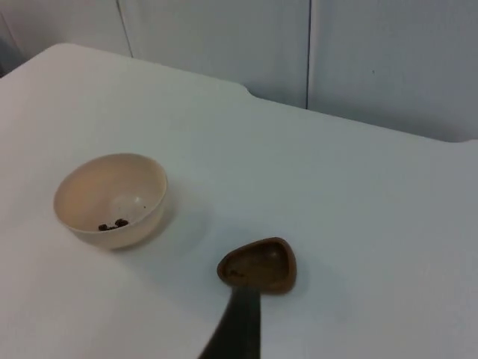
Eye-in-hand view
### What's the actual width across the bowl?
Approx. 0.141m.

### I'm trying to figure out if the cup or the bowl is closer to the camera. Which?
The cup.

